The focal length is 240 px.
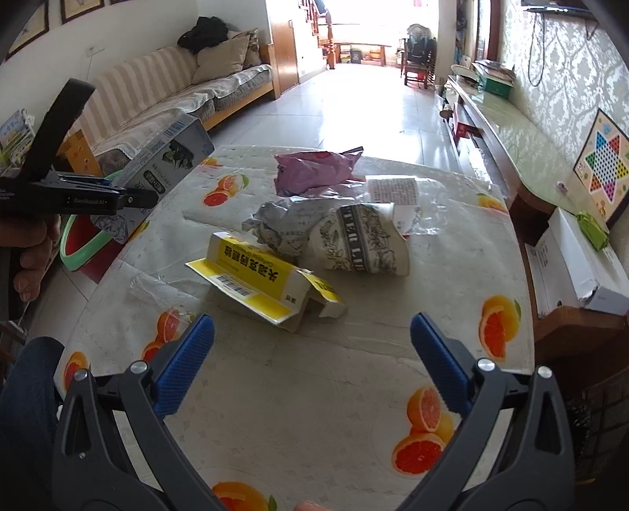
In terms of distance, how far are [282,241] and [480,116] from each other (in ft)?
3.14

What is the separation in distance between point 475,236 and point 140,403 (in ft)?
1.06

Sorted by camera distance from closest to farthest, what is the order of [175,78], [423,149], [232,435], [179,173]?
[232,435] < [179,173] < [423,149] < [175,78]

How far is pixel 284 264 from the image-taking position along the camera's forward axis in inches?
7.67

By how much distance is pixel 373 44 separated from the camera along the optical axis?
3.16m

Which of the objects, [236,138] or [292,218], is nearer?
[292,218]

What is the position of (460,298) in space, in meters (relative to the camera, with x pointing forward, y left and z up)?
(0.201, -0.144, -0.051)

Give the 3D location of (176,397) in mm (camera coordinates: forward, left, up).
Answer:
(65, 50, -55)

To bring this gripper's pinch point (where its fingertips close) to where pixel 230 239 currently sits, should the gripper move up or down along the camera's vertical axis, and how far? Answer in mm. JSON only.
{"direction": "up", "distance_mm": 43}

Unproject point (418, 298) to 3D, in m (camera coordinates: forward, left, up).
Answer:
(0.208, -0.098, -0.048)

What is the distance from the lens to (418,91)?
2146mm

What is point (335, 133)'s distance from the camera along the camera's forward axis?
1.41 metres

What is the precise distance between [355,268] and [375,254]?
0.02m

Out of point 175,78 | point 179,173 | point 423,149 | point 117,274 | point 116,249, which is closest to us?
point 179,173

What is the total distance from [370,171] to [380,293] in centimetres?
20.3

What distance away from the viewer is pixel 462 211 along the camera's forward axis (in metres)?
0.28

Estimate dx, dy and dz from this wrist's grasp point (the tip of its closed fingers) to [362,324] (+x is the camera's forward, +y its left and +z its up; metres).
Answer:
(0.069, -0.041, -0.030)

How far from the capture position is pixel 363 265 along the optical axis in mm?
205

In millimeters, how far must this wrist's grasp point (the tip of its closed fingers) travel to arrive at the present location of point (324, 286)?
70

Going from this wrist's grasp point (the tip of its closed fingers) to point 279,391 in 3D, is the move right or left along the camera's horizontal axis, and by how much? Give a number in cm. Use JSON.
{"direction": "left", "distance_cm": 2.7}

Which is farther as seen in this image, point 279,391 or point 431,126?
point 431,126

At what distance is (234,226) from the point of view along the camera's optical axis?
28.7cm

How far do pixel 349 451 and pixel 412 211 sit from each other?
0.22 metres

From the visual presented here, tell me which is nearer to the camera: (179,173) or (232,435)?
(232,435)

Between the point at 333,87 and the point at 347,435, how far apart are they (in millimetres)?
2808

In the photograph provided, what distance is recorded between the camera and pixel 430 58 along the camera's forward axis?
195.7 centimetres

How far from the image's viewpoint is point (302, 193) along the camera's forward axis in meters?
0.27
